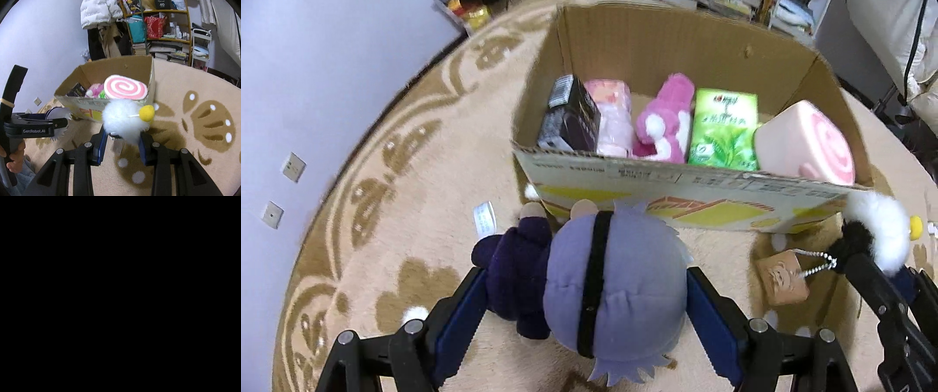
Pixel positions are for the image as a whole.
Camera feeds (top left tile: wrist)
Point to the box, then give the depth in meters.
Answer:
[91, 105], 0.188 meters

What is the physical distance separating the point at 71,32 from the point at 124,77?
1.30 metres

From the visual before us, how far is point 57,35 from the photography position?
823mm

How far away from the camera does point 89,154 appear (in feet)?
0.22

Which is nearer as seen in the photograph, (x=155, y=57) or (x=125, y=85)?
(x=125, y=85)

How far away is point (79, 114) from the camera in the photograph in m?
0.26

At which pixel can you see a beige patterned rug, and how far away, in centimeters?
(200, 114), 18.3 centimeters

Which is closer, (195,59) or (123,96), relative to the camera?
(123,96)

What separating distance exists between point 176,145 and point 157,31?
1.02 metres

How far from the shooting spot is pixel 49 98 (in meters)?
1.02

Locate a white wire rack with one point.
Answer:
(200, 47)

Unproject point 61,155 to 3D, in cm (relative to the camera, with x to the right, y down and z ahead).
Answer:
(-4.7, 4.5, 5.6)

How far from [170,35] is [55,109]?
3.602ft

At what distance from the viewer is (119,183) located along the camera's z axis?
0.14 meters

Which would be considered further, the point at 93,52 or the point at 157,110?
the point at 93,52

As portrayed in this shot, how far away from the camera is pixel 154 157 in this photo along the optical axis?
2.44 inches

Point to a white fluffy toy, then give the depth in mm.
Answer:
[122,119], 92 mm

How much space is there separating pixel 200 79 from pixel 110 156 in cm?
40.0

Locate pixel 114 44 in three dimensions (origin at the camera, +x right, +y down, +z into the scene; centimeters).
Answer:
(-7.4, -65.6, 104.8)

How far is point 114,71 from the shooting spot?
11.14 inches

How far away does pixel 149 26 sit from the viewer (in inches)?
30.04
